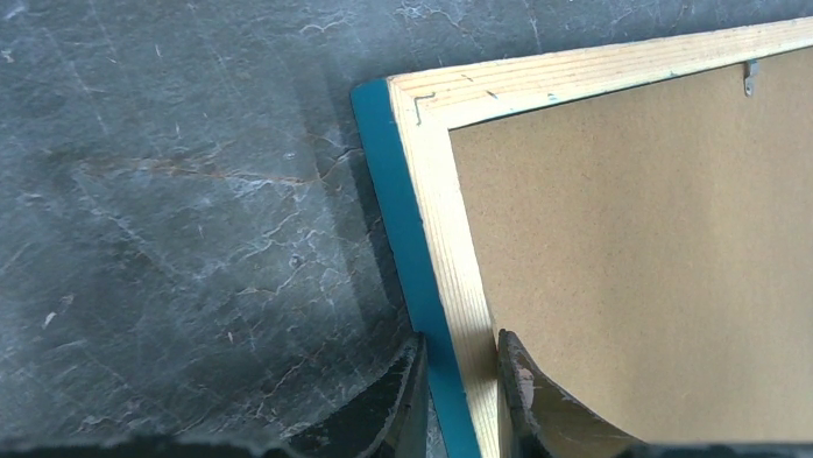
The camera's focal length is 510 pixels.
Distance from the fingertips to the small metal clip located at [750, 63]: 0.208m.
